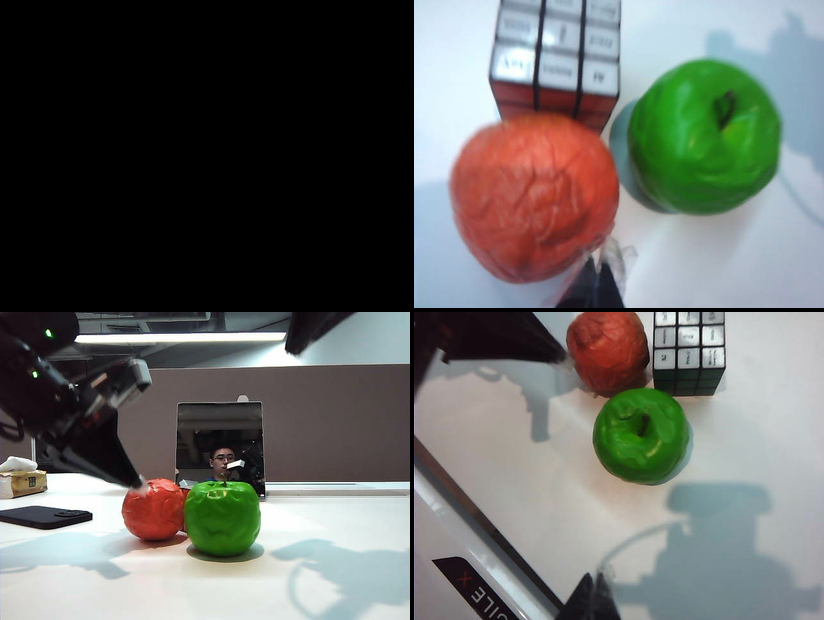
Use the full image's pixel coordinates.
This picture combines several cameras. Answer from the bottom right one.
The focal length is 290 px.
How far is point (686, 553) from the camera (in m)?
0.267
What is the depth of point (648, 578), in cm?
26.8
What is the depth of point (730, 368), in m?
0.285
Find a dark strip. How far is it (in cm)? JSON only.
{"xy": [492, 531], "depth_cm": 29.4}
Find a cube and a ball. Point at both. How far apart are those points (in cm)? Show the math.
Cube: at (688, 351), depth: about 23.2 cm
Ball: at (607, 350), depth: about 22.9 cm
Gap across the image: about 6.4 cm
Depth gap = 23.2 - 22.9 = 0.3 cm
Straight-line distance = sqrt(gap across the image^2 + depth gap^2) = sqrt(6.4^2 + 0.3^2) = 6.4 cm
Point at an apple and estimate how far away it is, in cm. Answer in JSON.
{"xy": [641, 434], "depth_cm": 22.2}
